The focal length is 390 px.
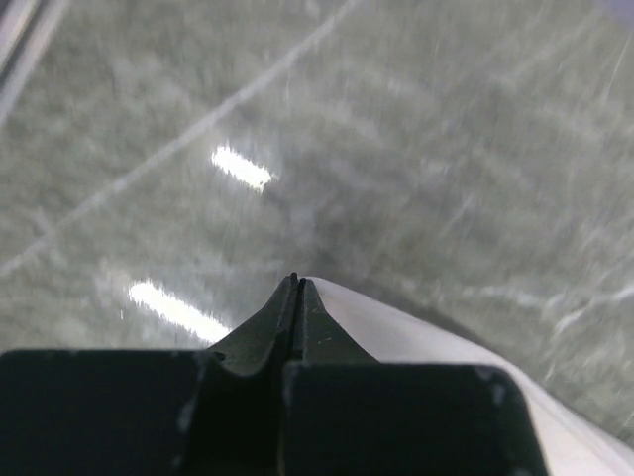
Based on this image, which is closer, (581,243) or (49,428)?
(49,428)

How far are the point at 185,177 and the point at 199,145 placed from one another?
1.8cm

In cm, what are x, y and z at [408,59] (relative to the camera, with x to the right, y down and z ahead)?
(4.9, -9.6, 20.4)

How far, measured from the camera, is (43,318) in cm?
20.7

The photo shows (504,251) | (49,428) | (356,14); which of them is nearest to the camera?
(49,428)

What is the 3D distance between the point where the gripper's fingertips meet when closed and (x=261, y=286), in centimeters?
6.8

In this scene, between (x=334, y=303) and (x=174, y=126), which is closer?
(x=174, y=126)

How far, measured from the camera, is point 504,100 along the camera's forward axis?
21.1cm

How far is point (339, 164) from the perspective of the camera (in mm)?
208

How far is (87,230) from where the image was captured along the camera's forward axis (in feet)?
0.67

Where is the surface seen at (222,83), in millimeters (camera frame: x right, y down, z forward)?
(-48, -81, 199)

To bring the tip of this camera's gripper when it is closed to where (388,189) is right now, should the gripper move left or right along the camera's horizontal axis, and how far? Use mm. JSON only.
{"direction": "right", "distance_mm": 46}

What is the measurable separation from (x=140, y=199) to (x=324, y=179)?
9.8cm

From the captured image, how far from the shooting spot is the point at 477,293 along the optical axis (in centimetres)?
22.3

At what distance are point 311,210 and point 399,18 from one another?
11.1cm

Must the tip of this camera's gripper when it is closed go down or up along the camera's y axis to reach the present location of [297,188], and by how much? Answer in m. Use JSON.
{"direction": "up", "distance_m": 0.045}

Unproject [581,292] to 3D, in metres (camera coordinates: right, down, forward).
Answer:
(0.157, 0.030, 0.227)

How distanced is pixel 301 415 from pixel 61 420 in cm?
1.9

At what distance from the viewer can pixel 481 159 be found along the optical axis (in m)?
0.21

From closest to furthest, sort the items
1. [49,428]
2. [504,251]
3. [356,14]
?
[49,428] < [356,14] < [504,251]

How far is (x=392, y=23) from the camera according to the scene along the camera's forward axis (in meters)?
0.20

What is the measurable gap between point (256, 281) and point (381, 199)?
0.08 meters

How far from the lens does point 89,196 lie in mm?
201

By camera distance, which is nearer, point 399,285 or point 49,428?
point 49,428

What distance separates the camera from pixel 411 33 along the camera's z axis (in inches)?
7.99

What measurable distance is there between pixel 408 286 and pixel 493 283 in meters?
0.05

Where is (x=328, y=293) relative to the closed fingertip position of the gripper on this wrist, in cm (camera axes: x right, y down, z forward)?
(1.3, 1.2, 6.9)
